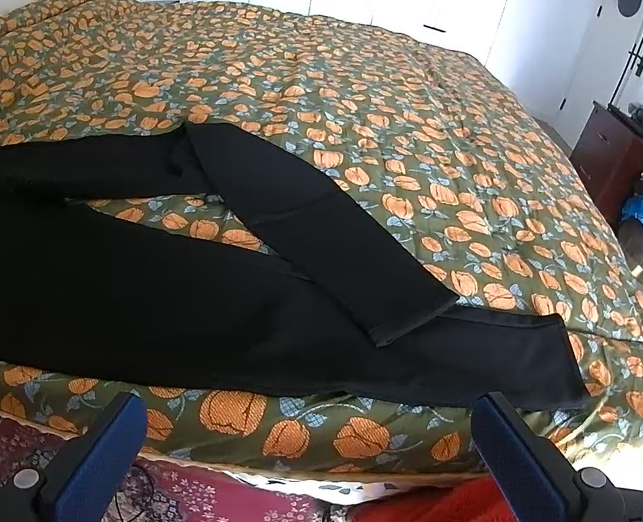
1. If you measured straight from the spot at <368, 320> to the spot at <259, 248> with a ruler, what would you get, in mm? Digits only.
143
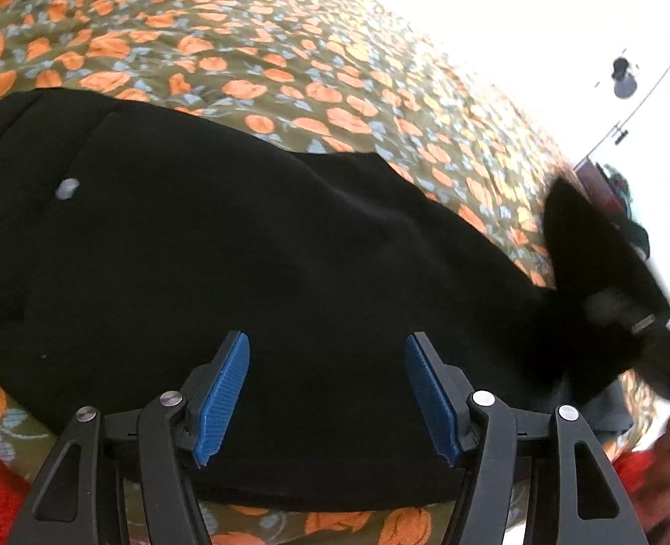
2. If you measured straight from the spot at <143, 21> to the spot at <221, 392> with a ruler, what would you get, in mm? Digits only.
480
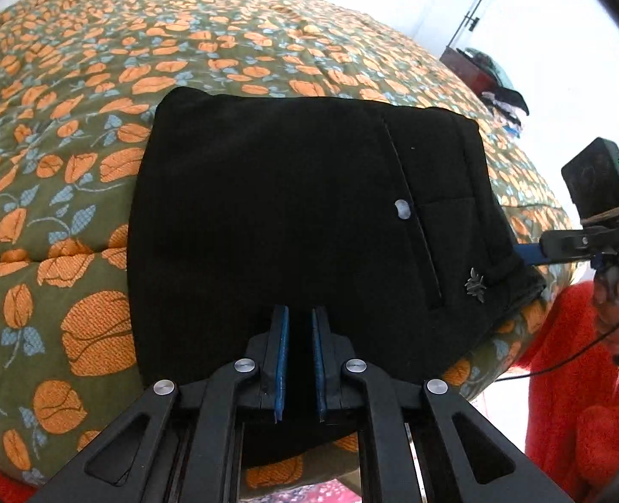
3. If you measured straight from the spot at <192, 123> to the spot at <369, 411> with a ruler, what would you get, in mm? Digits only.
184
